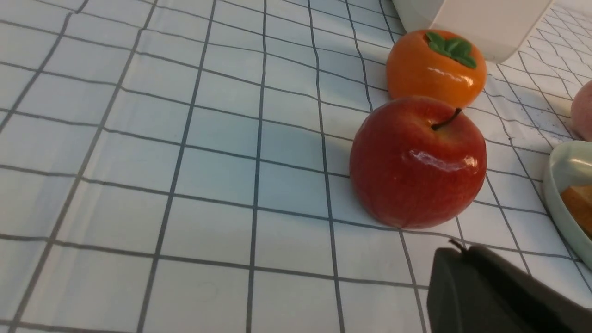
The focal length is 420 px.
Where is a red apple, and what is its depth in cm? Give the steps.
Pixel: (418, 158)
Edges: (349, 162), (486, 162)
Apparent size = 486 - 349 = 137 px
Actual size ≈ 7.5 cm
Distance from the camera = focal length · actual size / apparent size = 420 · 7.5 / 137 = 23.0 cm
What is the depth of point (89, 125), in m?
0.246
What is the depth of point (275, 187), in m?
0.254
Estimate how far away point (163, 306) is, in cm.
18.8
